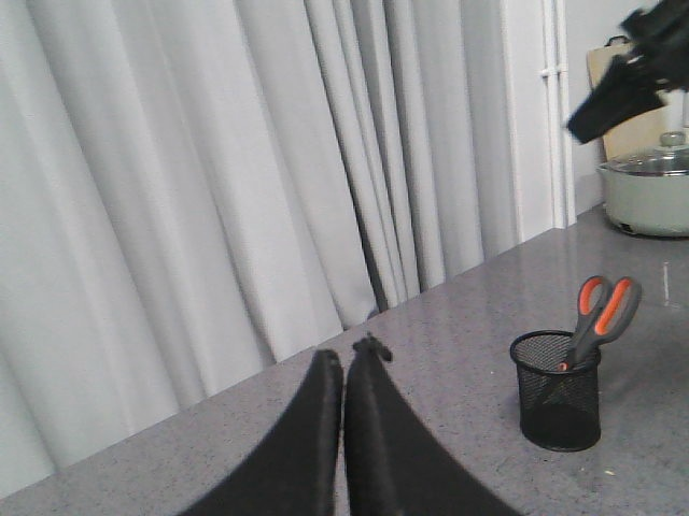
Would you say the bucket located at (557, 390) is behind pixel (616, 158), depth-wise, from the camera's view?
nope
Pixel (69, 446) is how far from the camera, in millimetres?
The depth is 654 millimetres.
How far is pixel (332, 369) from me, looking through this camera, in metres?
0.099 metres, roughly.
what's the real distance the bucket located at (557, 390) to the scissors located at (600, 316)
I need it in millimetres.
89 millimetres
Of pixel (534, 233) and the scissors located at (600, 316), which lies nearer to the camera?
Pretty sure it's the scissors located at (600, 316).
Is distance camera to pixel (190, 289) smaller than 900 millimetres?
yep
